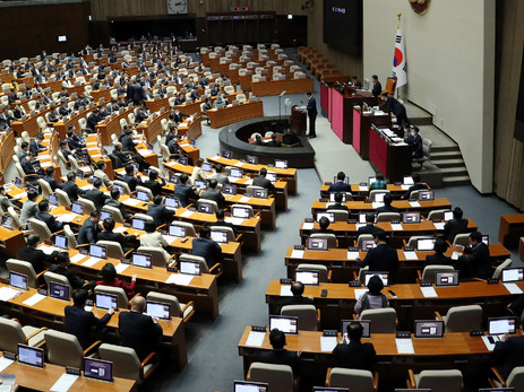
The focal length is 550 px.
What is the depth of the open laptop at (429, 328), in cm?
657.0
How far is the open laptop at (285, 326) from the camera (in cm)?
673.4
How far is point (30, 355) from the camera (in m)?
6.21
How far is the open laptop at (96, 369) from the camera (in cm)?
595.3
